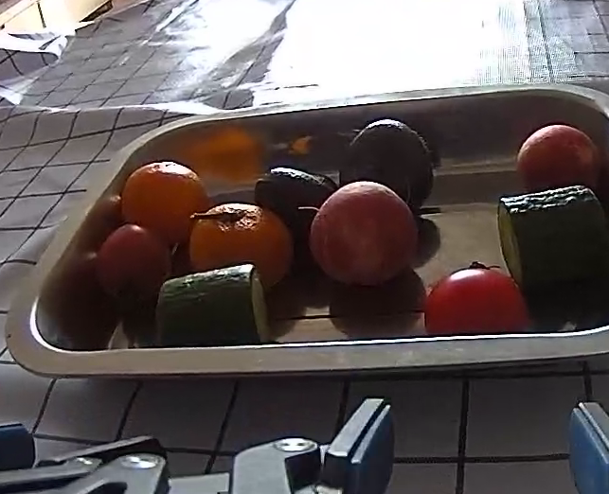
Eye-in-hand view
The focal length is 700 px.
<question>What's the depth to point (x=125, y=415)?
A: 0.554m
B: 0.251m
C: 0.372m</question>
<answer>B: 0.251m</answer>
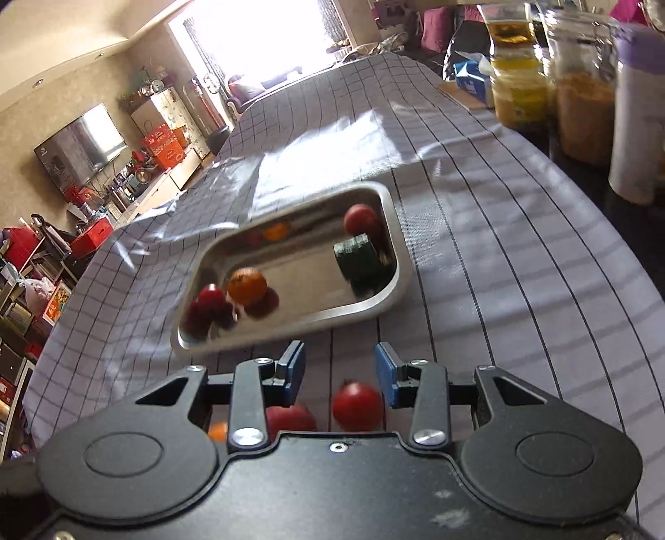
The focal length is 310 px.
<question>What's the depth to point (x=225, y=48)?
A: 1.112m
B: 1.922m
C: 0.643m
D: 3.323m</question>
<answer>D: 3.323m</answer>
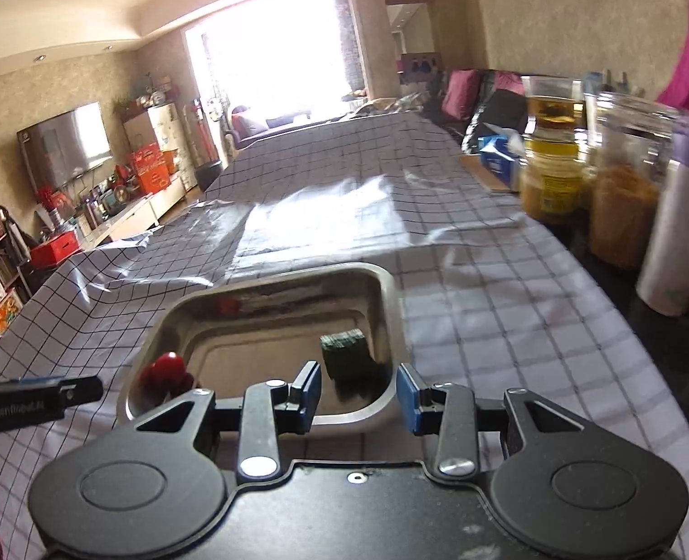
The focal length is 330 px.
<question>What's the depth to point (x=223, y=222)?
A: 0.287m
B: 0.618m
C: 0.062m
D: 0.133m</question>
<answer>B: 0.618m</answer>
